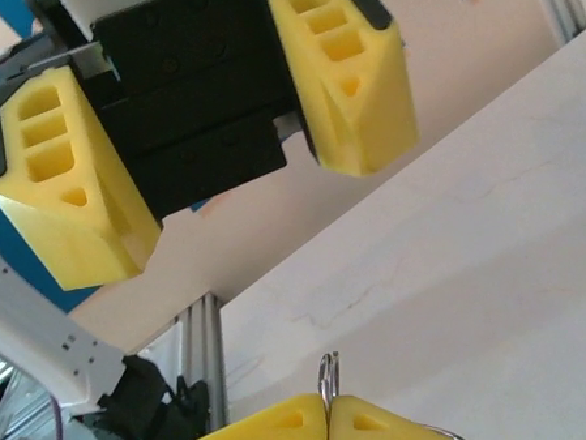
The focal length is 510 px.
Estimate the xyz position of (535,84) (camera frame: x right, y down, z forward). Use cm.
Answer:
(34.6, -19.4, 71.4)

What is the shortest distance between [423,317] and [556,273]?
0.450ft

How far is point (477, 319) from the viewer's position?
478 mm

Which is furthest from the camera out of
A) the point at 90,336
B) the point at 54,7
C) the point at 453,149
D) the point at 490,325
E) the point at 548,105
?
the point at 453,149

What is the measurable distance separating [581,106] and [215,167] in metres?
0.584

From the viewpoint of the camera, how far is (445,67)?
791 mm

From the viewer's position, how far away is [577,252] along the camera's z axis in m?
0.459

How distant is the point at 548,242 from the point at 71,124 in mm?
475

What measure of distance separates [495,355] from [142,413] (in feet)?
1.186

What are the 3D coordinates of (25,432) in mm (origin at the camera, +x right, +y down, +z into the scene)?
(-478, 382, 930)

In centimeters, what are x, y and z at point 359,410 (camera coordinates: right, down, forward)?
(1.1, 3.1, 8.2)

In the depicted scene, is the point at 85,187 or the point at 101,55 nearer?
the point at 85,187

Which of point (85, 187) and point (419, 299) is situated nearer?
point (85, 187)

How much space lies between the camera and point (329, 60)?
132 mm

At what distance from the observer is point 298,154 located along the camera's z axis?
805mm

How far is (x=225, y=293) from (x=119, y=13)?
0.758 metres

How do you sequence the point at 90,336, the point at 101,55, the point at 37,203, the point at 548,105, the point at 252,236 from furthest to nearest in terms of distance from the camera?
the point at 252,236 → the point at 548,105 → the point at 90,336 → the point at 101,55 → the point at 37,203

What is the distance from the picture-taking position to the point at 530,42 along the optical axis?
797mm

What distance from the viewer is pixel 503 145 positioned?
0.657 metres

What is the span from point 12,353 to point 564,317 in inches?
19.17

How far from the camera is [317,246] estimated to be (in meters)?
0.770

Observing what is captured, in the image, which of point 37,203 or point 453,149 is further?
point 453,149

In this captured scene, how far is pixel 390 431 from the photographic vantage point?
0.242 feet
